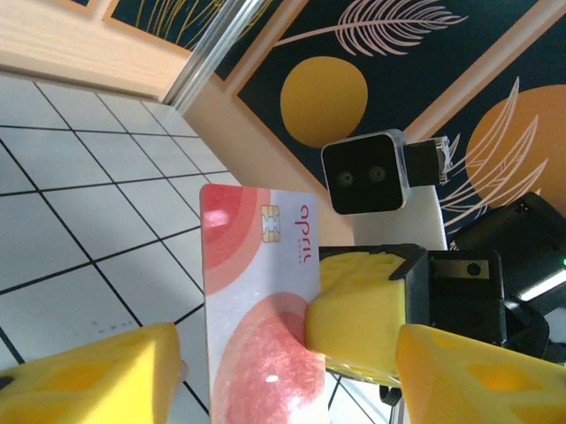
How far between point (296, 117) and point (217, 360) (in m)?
0.67

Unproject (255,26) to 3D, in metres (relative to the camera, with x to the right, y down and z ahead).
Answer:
(-0.054, -0.390, 0.720)

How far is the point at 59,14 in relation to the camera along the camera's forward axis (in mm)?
487

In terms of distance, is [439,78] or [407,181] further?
[439,78]

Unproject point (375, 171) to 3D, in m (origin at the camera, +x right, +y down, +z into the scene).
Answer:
(0.049, -0.022, 0.184)

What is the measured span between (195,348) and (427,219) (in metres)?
0.29

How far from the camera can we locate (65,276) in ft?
1.07

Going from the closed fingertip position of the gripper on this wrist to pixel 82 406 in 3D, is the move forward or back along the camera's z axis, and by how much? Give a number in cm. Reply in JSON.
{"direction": "back", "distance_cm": 3.9}

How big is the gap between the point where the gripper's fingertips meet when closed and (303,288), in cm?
2.6

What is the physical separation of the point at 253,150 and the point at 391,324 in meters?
0.68

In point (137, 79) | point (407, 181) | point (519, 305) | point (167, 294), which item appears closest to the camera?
point (407, 181)

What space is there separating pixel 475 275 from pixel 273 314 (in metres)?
0.11

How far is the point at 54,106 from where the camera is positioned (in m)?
0.48

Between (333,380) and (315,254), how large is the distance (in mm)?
431

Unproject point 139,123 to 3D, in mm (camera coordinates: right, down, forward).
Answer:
(-250, -160, 612)

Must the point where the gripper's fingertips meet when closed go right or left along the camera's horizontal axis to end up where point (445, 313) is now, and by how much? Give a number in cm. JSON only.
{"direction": "right", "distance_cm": 7.7}

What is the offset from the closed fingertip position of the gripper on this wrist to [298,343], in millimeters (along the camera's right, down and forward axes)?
(4, 8, 19)

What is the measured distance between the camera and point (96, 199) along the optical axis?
42.0 cm

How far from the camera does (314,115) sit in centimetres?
70.6

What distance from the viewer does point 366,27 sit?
642 millimetres

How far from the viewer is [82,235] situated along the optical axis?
1.211 ft

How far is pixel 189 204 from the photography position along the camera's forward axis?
547 mm

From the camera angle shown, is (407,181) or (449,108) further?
(449,108)

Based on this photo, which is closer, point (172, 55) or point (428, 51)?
point (428, 51)

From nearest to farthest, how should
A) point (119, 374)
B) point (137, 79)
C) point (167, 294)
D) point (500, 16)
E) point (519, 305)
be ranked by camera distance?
point (119, 374) → point (519, 305) → point (167, 294) → point (500, 16) → point (137, 79)

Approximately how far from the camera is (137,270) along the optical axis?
388 mm

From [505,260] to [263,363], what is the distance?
18.2cm
